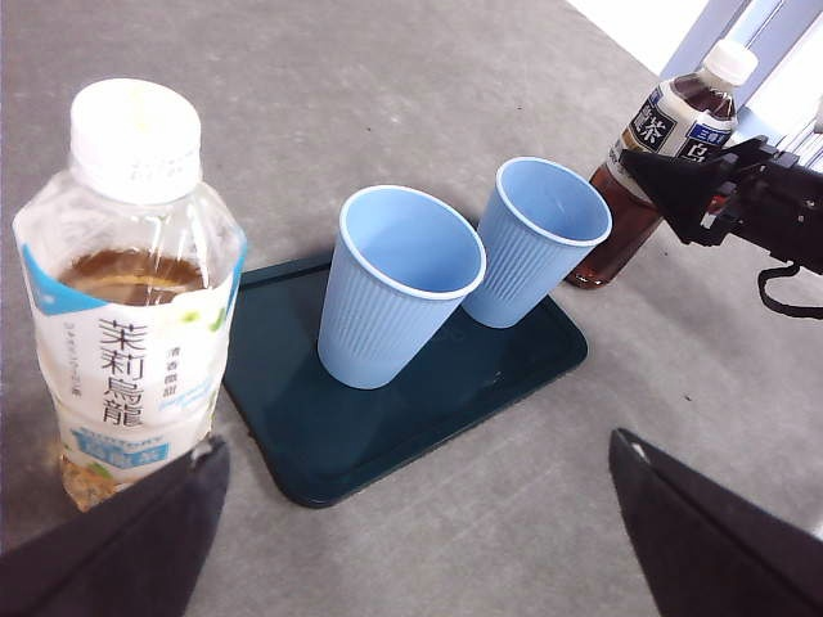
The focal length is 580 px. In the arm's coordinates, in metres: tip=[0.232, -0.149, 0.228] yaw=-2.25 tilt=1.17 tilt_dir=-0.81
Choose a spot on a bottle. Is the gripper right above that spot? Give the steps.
Bottle: pixel (133, 247)
Going straight down, the gripper lands: below the image
Gap right in the image ≈ -0.079 m
Gap up in the image ≈ 0.061 m
Image right, in the arm's axes = (cos(yaw), sin(yaw)) = (cos(-2.25), sin(-2.25)) = (-0.628, -0.778)
Image up, in the arm's axes = (-sin(yaw), cos(yaw)) = (0.778, -0.628)
Move = gap right × image right + gap up × image up = -0.079 × (-0.628, -0.778) + 0.061 × (0.778, -0.628) = (0.097, 0.023) m
Target = tip + move = (0.232, -0.149) + (0.097, 0.023) = (0.329, -0.126) m
Length of the move = √(0.097² + 0.023²) = 0.100 m
Lined up (within 0.02 m)? 0.100 ≥ 0.02, so no
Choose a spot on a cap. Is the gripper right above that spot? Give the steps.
Cap: pixel (135, 131)
Going straight down, the gripper lands: below the image
Gap right in the image ≈ -0.079 m
Gap up in the image ≈ 0.068 m
Image right, in the arm's axes = (cos(yaw), sin(yaw)) = (cos(-2.25), sin(-2.25)) = (-0.628, -0.778)
Image up, in the arm's axes = (-sin(yaw), cos(yaw)) = (0.778, -0.628)
Move = gap right × image right + gap up × image up = -0.079 × (-0.628, -0.778) + 0.068 × (0.778, -0.628) = (0.103, 0.019) m
Target = tip + move = (0.232, -0.149) + (0.103, 0.019) = (0.335, -0.130) m
Length of the move = √(0.103² + 0.019²) = 0.105 m
Lined up (within 0.02 m)? 0.105 ≥ 0.02, so no
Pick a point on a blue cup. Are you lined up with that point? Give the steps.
Blue cup: pixel (409, 257)
Going straight down, the gripper lands: below the image
Gap right in the image ≈ 0.029 m
Gap up in the image ≈ 0.216 m
Image right, in the arm's axes = (cos(yaw), sin(yaw)) = (cos(-2.25), sin(-2.25)) = (-0.628, -0.778)
Image up, in the arm's axes = (-sin(yaw), cos(yaw)) = (0.778, -0.628)
Move = gap right × image right + gap up × image up = 0.029 × (-0.628, -0.778) + 0.216 × (0.778, -0.628) = (0.150, -0.158) m
Target = tip + move = (0.232, -0.149) + (0.150, -0.158) = (0.382, -0.307) m
Length of the move = √(0.150² + (-0.158)²) = 0.218 m
Lined up (within 0.02 m)? 0.218 ≥ 0.02, so no
